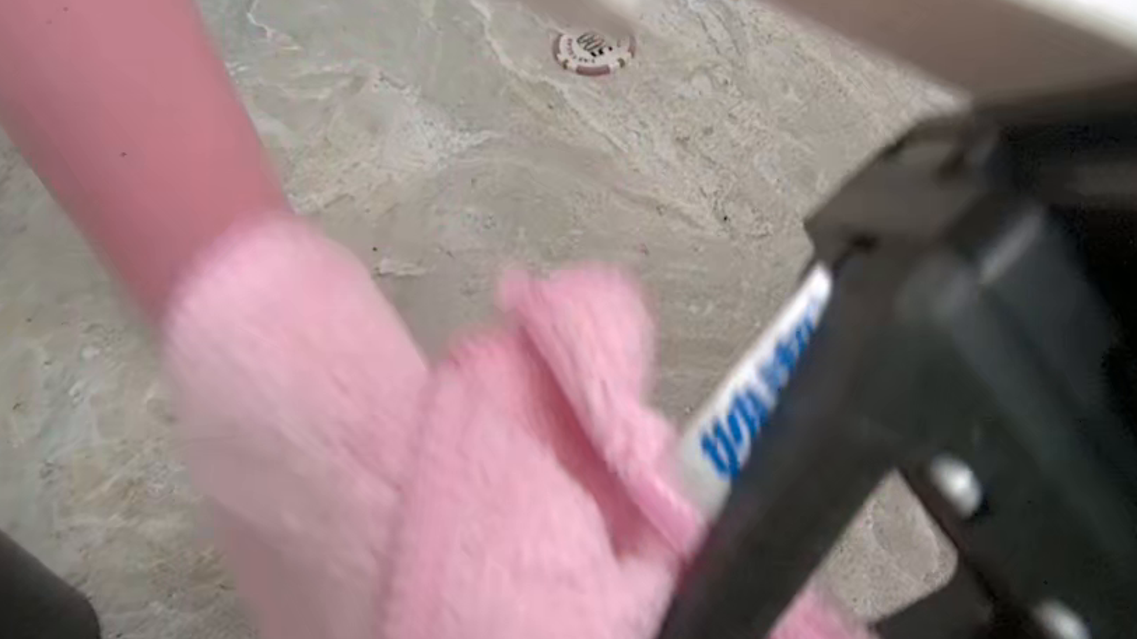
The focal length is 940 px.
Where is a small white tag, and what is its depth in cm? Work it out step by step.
Pixel: (715, 445)
Opposite edges: (688, 494), (807, 274)
Apparent size = sqrt((807 - 688)^2 + (494 - 274)^2) = 250 px
Real size ≈ 3.0 cm
Depth = focal length * real size / apparent size = 940 * 3.0 / 250 = 11.3 cm
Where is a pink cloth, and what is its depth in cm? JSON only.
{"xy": [453, 515], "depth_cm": 11.7}
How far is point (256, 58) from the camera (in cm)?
46.4
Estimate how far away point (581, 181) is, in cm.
41.0
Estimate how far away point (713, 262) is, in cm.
38.2
